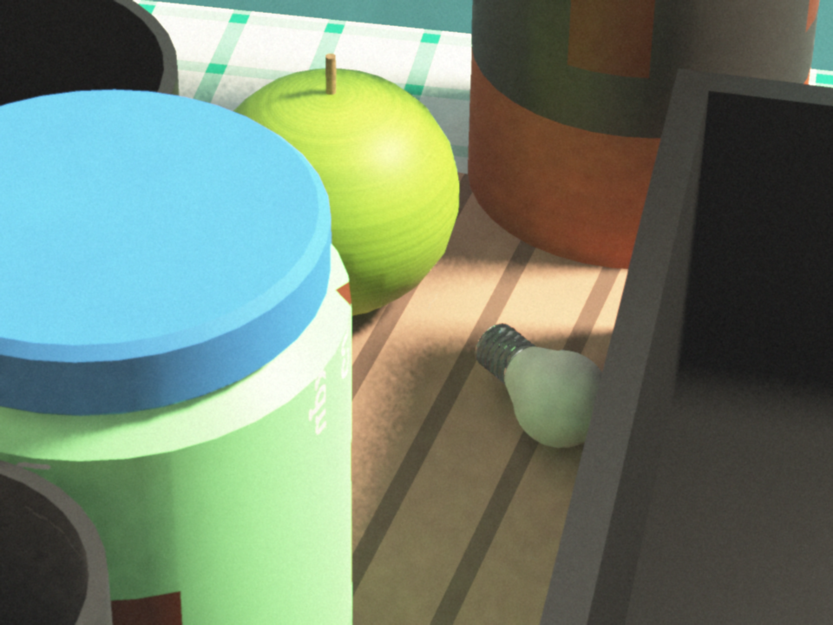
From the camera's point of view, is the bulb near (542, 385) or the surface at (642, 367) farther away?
the bulb near (542, 385)
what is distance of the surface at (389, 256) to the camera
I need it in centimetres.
61.1cm
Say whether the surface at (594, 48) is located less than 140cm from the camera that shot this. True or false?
true
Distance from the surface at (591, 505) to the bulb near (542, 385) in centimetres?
11.8cm
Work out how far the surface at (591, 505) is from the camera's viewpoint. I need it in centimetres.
47.1cm
